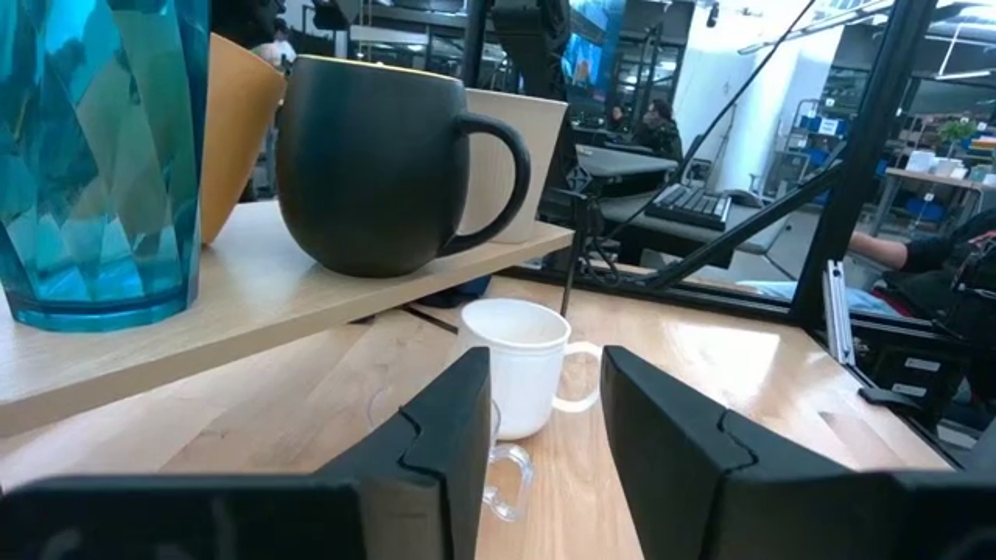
Input: If this camera image were flipped horizontally twice, which side of the teal tumbler seen at (101,56) would the handle seen at (475,123) be on: left or right? Return JSON.
Output: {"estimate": "right"}
Input: Using column numbers that increase to the right, is the column of the black mug seen at (378,123) the bigger number compared with the teal tumbler seen at (101,56)? Return JSON.
Output: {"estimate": "yes"}
Input: Towing the handle seen at (475,123) and the teal tumbler seen at (101,56) away from the lens together, is the handle seen at (475,123) the trailing one? Return JSON.
Output: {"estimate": "no"}
